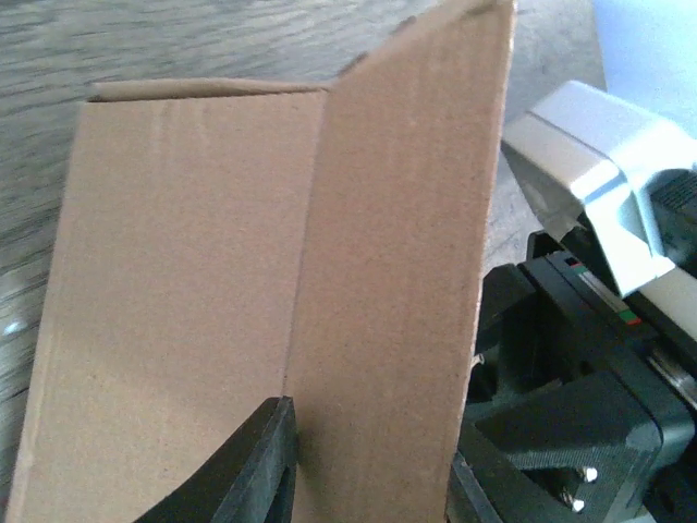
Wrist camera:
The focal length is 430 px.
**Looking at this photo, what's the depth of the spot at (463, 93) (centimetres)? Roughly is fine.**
The depth is 8 cm.

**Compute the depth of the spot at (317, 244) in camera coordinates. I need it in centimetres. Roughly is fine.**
Roughly 10 cm from the viewpoint.

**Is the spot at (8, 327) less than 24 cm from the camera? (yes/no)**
Yes

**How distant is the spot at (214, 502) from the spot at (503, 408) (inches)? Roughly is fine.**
approx 4 in

